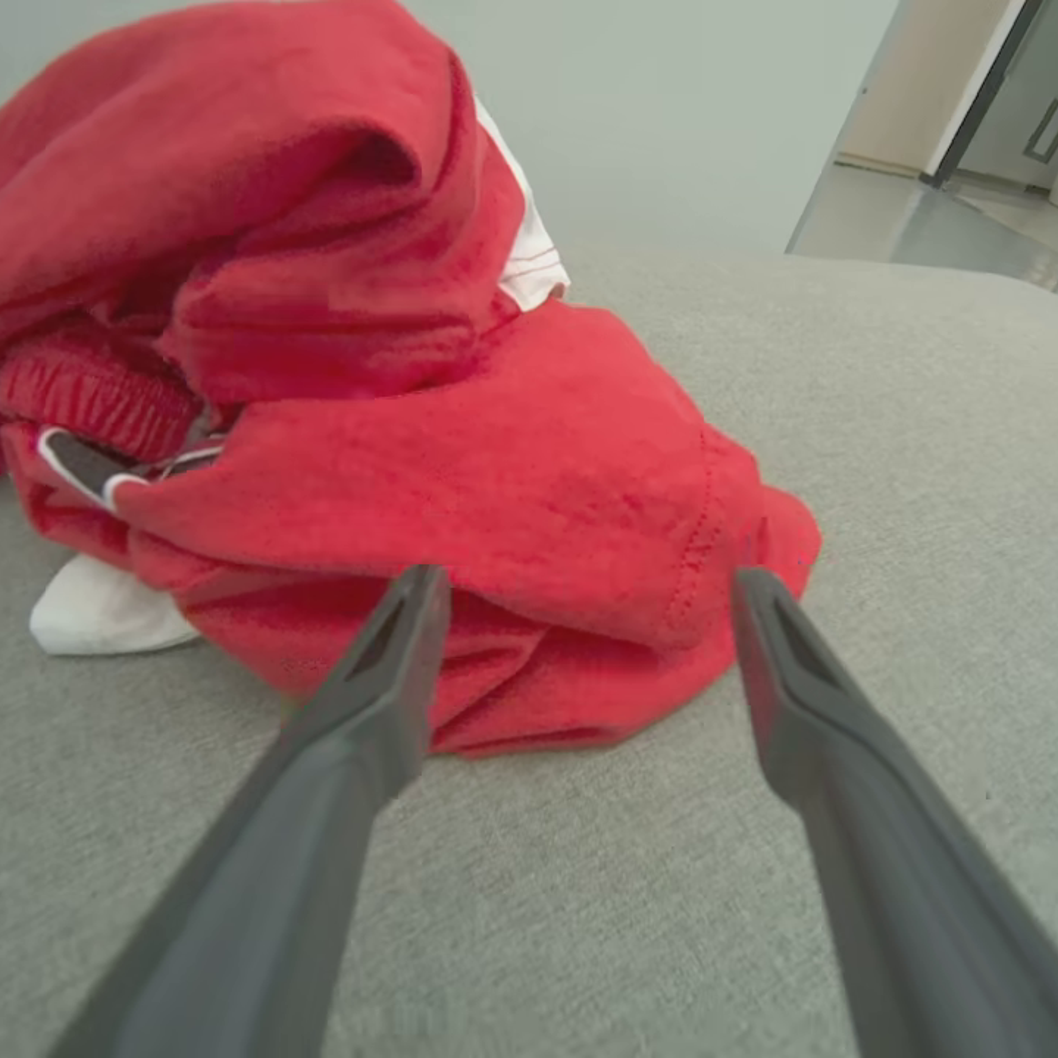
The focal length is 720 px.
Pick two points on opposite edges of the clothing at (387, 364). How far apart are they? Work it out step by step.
True span ≈ 13.3 cm
Opposite edges: (214, 641), (512, 167)
Apparent span = √((512 - 214)² + (641 - 167)²) = 560 px
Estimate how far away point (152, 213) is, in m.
0.14
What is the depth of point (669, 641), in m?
0.19
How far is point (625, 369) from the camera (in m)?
0.19
